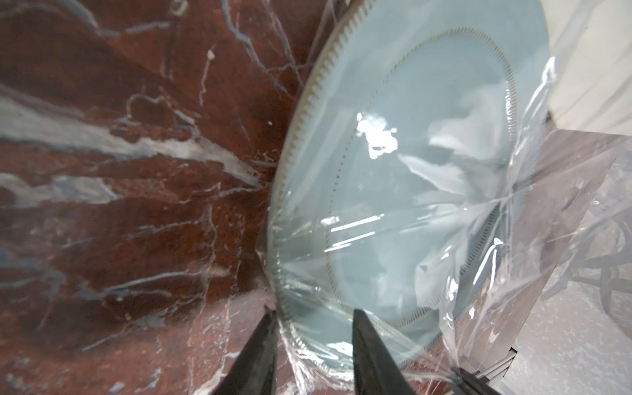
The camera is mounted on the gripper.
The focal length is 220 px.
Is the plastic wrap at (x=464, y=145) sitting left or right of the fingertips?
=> right
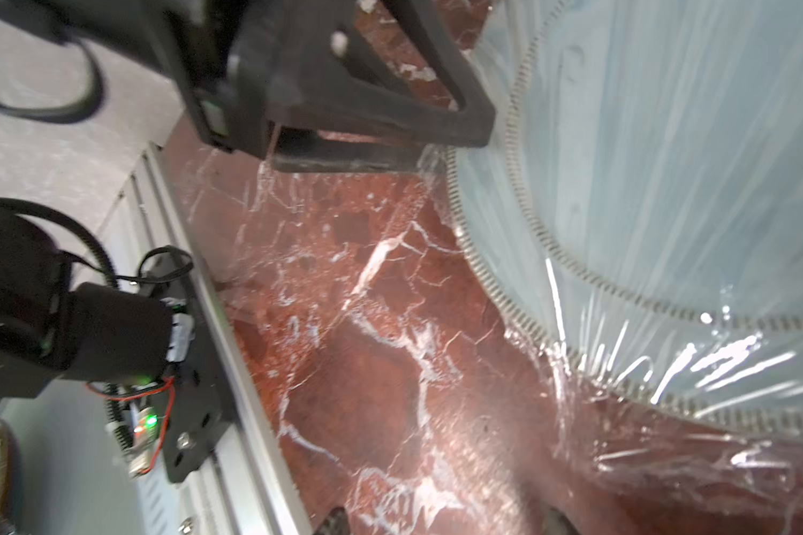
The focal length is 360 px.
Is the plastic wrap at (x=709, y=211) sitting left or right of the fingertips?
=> right
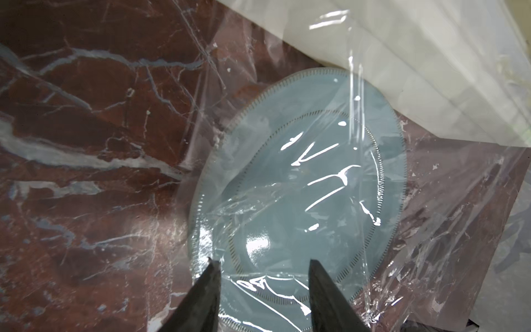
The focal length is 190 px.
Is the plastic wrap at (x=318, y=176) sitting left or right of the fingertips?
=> right
